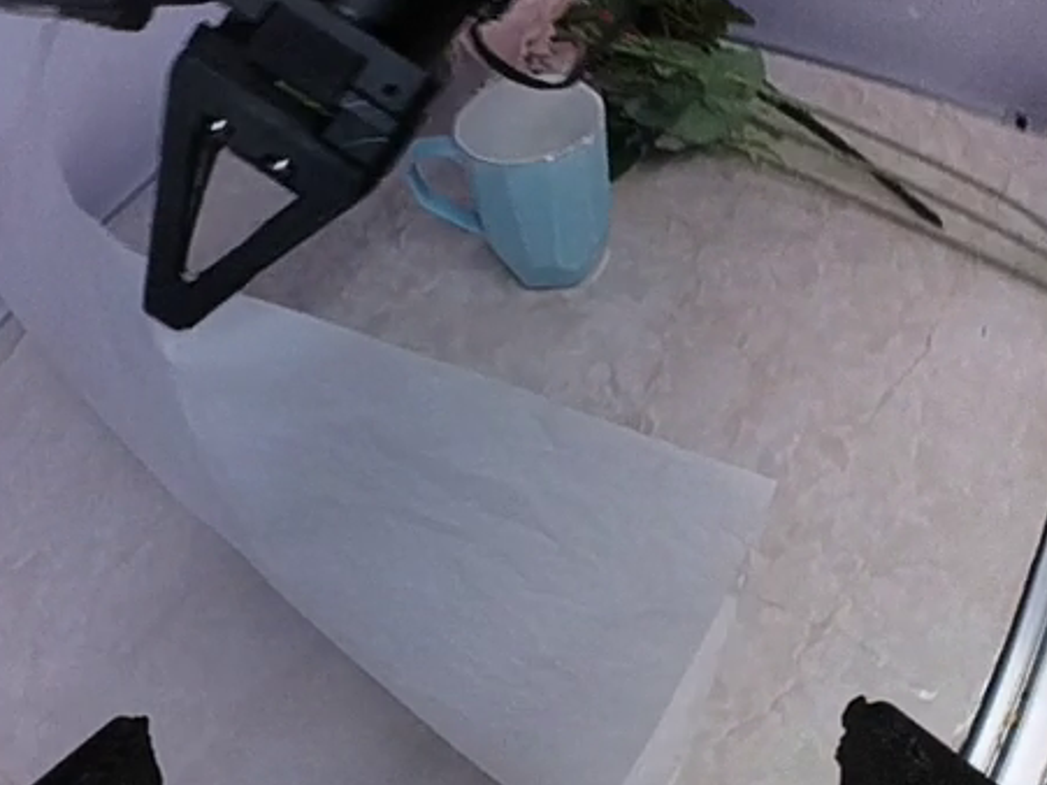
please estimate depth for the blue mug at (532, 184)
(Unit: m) The blue mug at (532, 184) sits about 0.423 metres away.
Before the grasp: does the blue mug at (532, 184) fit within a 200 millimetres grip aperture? Yes
